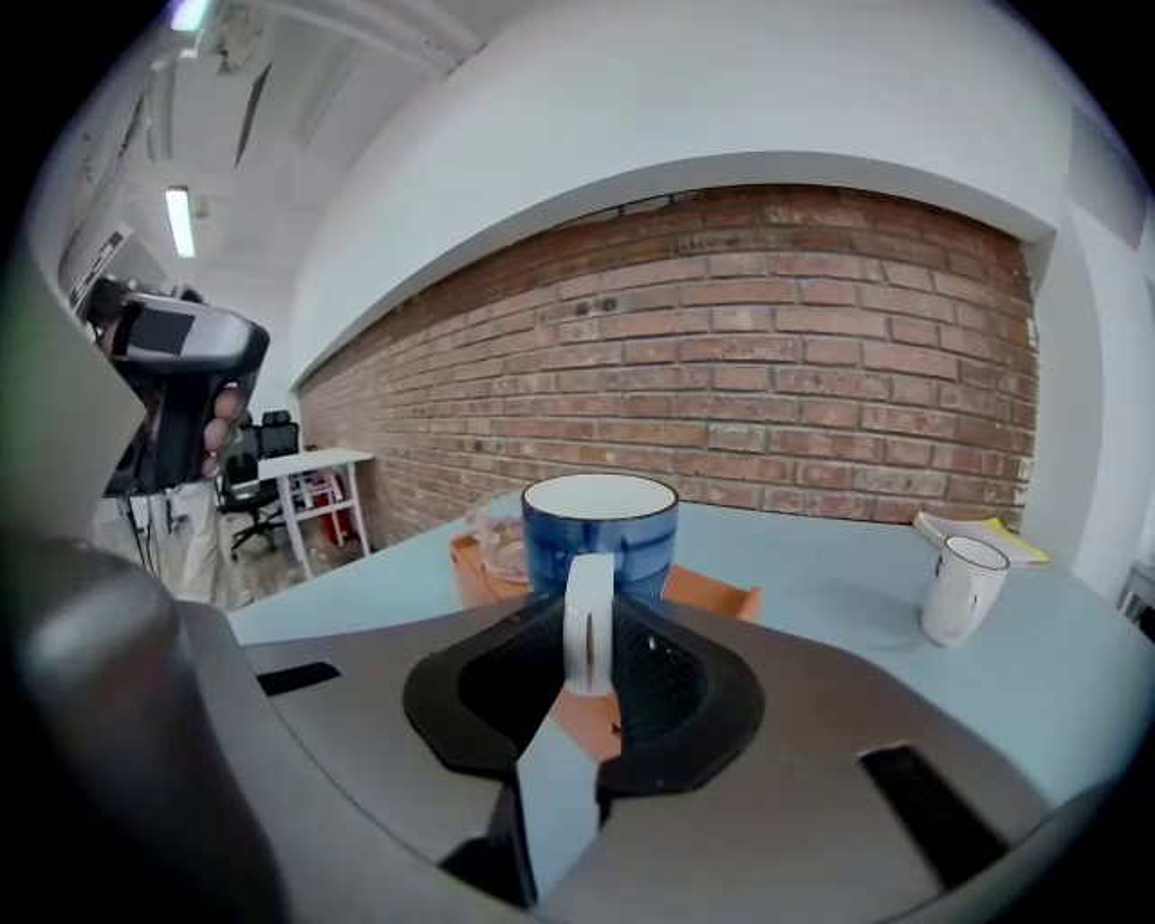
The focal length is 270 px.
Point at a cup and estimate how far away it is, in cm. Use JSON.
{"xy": [600, 535], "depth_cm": 11.0}
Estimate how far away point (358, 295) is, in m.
0.911
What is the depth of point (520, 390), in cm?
72.3
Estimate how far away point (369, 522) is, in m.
1.539
